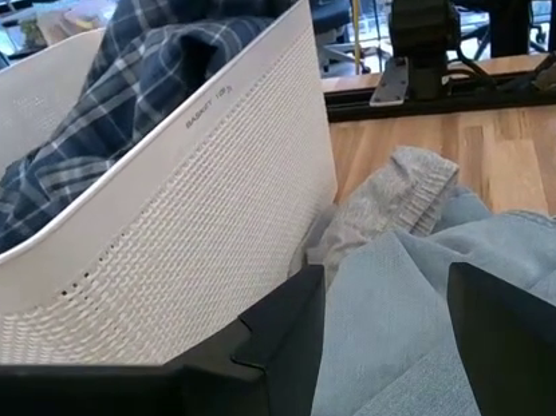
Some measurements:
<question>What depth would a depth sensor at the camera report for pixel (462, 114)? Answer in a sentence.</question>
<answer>I'd say 60.2 cm.</answer>
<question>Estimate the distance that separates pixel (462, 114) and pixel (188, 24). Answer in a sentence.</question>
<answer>It comes to 43.8 cm.</answer>
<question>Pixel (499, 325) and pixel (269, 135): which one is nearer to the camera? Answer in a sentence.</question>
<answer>That's pixel (499, 325).</answer>
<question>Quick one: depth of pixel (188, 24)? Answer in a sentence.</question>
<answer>The camera is 31.5 cm from pixel (188, 24).</answer>
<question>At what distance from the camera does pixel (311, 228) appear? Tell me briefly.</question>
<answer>Maybe 43.2 cm.</answer>
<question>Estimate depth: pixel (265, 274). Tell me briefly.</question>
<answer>About 34.0 cm.</answer>
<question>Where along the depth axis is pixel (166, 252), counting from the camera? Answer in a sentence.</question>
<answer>The camera is 22.8 cm from pixel (166, 252).</answer>
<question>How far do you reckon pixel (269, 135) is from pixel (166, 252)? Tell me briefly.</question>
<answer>About 13.5 cm apart.</answer>
